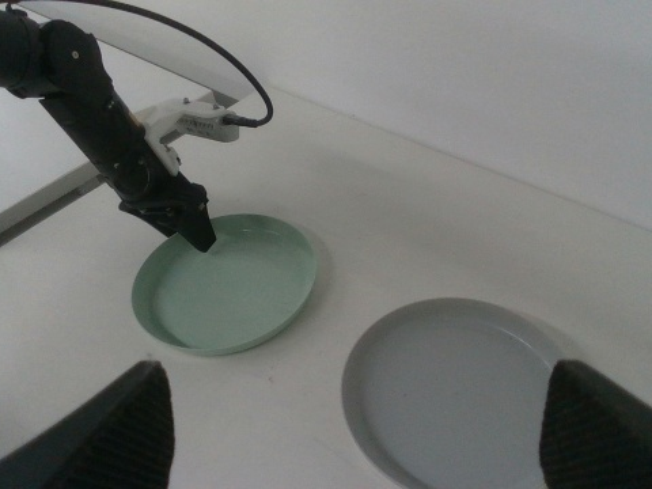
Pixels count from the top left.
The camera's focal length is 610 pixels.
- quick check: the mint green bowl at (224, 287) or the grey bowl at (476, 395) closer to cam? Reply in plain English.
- Comparing the mint green bowl at (224, 287) with the grey bowl at (476, 395), the nearer to the camera is the grey bowl.
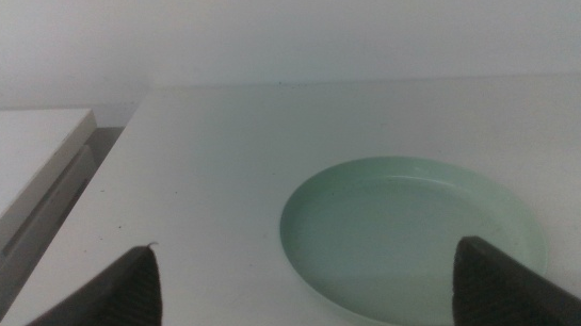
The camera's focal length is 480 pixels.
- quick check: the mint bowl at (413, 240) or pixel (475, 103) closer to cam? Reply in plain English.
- Comparing the mint bowl at (413, 240) with pixel (475, 103), the nearer to the camera is the mint bowl at (413, 240).
